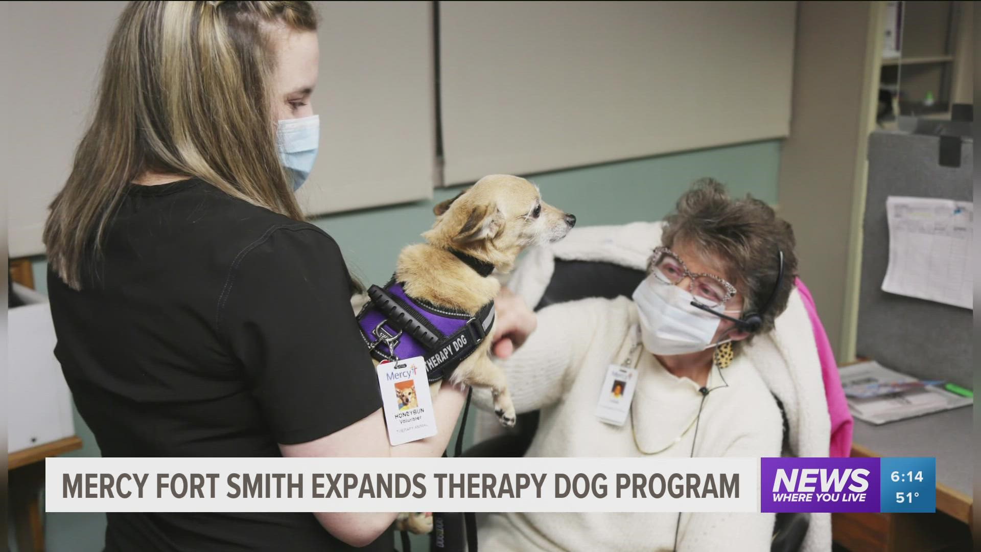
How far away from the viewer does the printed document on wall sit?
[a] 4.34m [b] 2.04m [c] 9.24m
b
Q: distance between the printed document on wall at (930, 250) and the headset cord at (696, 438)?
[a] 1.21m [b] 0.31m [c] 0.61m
c
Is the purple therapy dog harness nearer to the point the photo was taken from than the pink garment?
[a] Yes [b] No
a
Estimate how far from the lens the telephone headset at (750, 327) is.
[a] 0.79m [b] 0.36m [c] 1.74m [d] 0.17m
c
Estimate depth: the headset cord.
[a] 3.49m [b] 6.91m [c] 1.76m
c
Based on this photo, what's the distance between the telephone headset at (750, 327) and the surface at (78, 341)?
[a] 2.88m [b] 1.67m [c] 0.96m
c
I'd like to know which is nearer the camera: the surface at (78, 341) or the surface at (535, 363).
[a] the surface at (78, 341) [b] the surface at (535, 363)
a
